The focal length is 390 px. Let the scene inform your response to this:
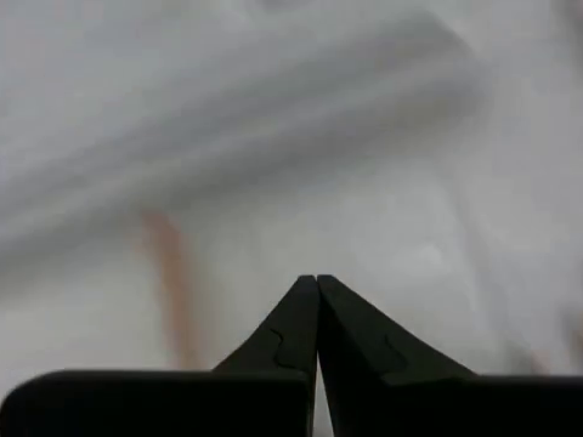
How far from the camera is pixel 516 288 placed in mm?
165

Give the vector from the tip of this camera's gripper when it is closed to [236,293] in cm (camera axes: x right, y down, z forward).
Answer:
(-3.4, 1.8, 8.3)

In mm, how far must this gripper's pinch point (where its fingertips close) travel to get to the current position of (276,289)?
82

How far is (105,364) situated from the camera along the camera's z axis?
195mm

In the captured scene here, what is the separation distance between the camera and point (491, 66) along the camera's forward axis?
0.652ft

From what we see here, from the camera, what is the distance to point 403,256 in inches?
7.09

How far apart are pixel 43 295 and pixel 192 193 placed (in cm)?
10.5

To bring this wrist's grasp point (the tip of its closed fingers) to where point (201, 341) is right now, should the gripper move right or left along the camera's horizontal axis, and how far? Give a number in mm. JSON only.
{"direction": "left", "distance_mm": 51}

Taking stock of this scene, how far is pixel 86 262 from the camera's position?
0.218 m

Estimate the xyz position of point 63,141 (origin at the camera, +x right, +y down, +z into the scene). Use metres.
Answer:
(-0.136, -0.046, 0.229)

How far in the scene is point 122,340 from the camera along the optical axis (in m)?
0.198

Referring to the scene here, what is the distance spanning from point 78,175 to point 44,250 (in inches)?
1.93

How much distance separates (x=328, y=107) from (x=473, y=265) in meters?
0.107

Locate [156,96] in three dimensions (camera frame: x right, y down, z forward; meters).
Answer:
(-0.079, -0.071, 0.227)

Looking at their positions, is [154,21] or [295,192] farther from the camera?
[154,21]

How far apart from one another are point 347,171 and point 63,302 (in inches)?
6.75

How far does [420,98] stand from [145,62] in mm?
173

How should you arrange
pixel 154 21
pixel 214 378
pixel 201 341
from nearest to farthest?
pixel 214 378 → pixel 201 341 → pixel 154 21

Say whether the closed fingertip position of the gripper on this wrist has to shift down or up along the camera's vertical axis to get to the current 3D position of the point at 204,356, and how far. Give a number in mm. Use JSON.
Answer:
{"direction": "down", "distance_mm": 47}

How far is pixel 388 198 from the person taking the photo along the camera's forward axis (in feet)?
0.624

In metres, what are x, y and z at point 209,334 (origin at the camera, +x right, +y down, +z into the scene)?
(-0.040, 0.056, 0.189)

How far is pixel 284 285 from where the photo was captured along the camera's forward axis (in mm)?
188

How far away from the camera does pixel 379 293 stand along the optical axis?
0.177 meters

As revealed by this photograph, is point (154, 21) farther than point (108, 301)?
Yes

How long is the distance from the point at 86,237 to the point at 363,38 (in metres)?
0.193

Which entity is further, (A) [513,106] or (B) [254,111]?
(B) [254,111]

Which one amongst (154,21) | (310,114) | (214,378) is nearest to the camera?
(214,378)
